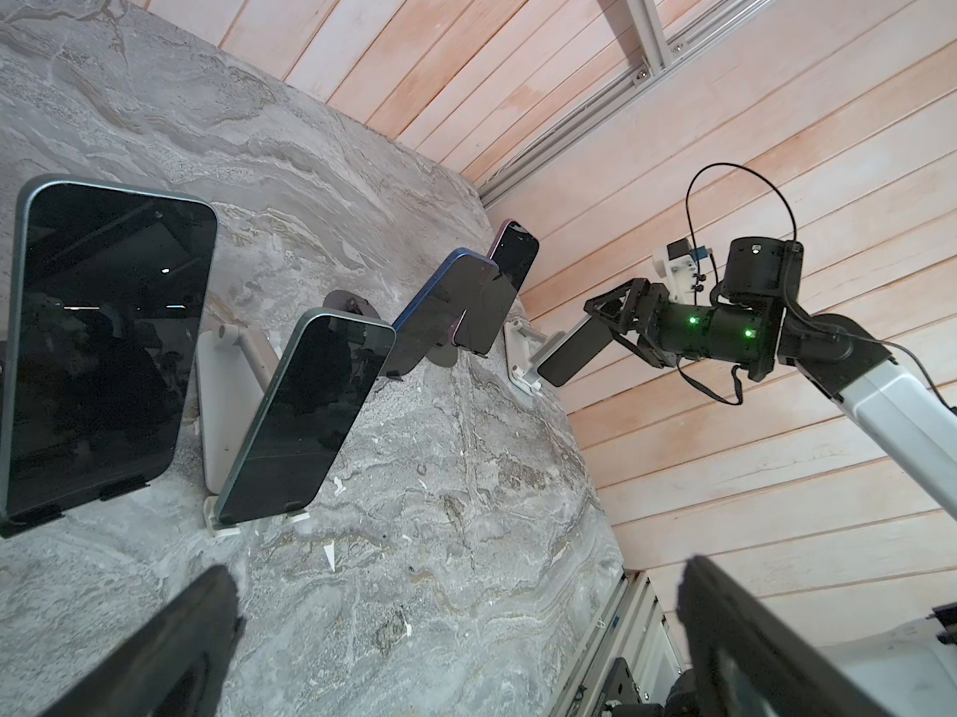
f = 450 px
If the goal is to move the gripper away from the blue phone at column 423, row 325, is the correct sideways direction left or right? Right.
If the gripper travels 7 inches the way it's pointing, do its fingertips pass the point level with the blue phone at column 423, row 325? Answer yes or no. No.
